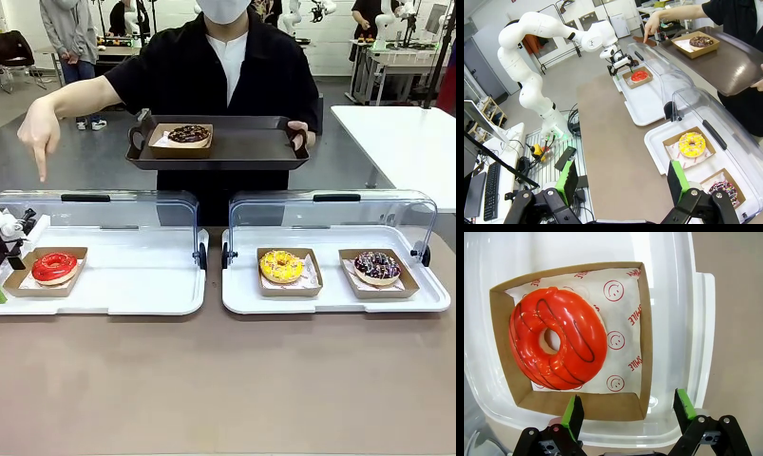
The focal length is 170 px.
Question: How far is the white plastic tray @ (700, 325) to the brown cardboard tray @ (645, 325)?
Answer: 4.4 cm

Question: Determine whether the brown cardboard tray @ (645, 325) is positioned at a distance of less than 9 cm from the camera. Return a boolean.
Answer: False

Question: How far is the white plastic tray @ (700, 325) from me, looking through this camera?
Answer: 12.2 cm

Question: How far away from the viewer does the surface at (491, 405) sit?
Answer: 20.4 cm

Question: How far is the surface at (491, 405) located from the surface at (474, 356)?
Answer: 8.0 cm

